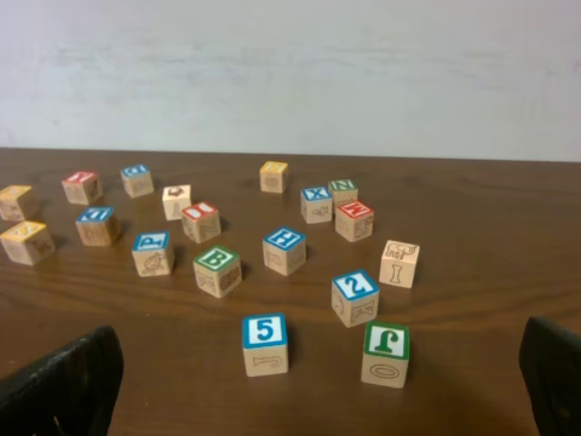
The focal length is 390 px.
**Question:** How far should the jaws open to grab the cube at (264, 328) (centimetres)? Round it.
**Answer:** 3

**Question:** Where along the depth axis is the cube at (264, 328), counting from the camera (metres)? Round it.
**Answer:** 0.28

